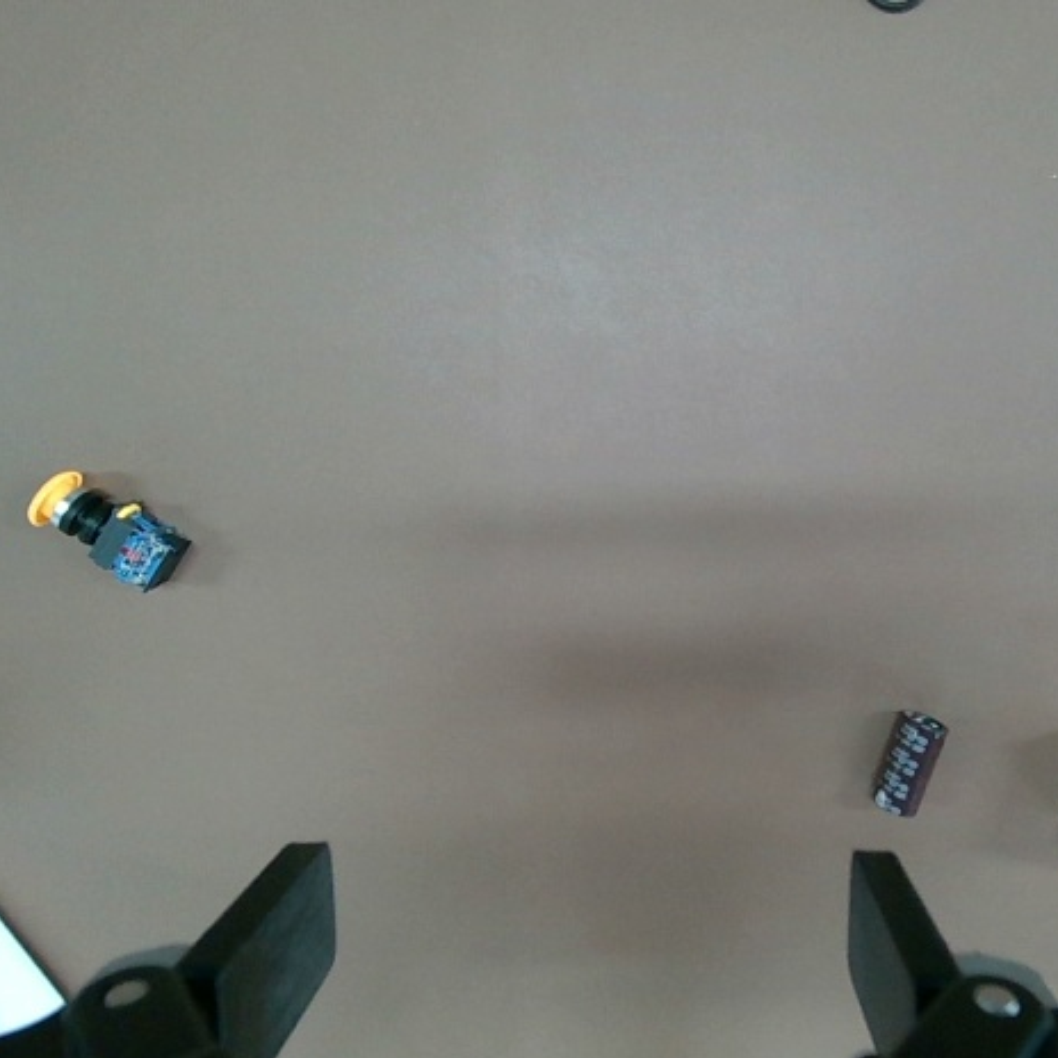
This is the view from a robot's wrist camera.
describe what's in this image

A gripper's two dark fingers point over a plain surface with a yellow-capped push button on the left, a dark cylinder with pale markings on the right, and a few objects cut off at the edges.

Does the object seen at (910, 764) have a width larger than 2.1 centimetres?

Yes.

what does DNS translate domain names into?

IP addresses

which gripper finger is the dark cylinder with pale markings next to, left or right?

the right finger

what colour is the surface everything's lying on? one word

grey

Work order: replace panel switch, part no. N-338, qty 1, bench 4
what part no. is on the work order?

N-338

